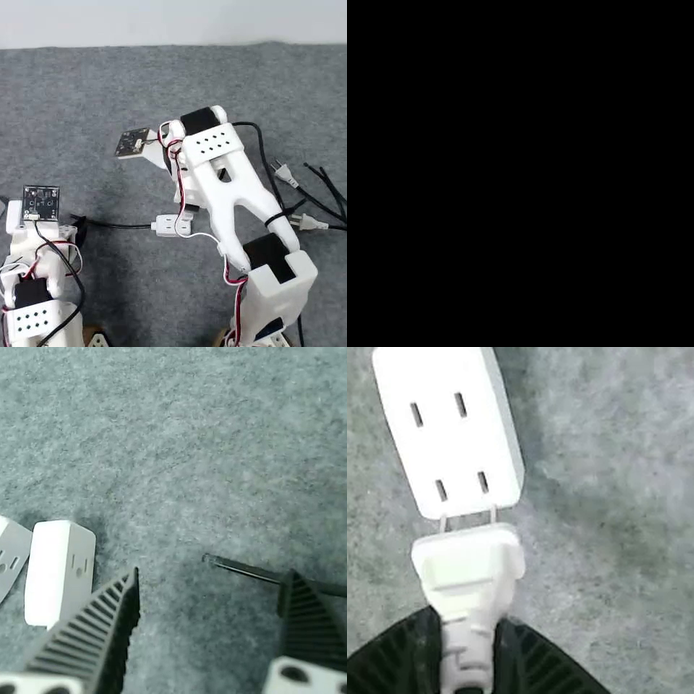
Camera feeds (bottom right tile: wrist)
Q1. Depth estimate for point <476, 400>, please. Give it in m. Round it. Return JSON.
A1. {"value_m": 0.16}

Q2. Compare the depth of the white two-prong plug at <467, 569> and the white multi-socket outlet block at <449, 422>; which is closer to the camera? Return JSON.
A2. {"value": "white two-prong plug"}

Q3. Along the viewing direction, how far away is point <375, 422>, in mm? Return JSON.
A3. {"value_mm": 182}

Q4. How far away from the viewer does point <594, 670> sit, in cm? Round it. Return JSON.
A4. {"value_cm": 23}

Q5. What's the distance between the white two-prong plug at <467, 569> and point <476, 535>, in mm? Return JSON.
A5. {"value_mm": 8}

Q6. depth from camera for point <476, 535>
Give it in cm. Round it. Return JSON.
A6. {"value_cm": 14}

